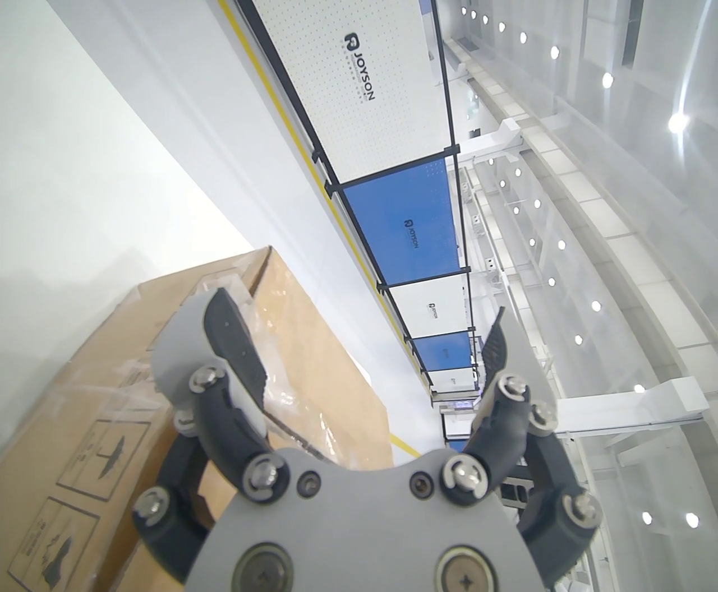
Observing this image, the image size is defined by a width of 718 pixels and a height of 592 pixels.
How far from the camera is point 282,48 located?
5.337 feet

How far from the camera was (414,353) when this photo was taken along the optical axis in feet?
15.548

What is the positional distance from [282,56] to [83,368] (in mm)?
2220

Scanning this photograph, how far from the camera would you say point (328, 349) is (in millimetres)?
258

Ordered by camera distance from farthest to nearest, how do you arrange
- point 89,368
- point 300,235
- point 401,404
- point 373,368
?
point 401,404 → point 373,368 → point 300,235 → point 89,368

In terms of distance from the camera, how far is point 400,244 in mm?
2886

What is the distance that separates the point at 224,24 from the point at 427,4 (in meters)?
1.172

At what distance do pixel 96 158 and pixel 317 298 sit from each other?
1.708m

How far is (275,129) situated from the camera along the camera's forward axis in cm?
171.4

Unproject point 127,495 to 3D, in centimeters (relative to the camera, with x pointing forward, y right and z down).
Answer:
(9.6, -9.4, 7.8)

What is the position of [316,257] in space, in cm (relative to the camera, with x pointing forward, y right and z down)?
(199.7, -36.6, -28.7)

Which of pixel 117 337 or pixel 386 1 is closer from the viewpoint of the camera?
pixel 117 337

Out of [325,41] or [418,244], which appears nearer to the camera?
[325,41]

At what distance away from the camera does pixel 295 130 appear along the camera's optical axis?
1988 millimetres

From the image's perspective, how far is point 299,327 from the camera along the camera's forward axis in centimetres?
21.8

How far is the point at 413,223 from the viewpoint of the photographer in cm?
267.2

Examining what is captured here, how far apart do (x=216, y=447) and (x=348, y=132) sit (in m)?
2.358

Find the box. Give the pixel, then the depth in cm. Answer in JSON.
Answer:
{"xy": [84, 392], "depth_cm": 14.8}
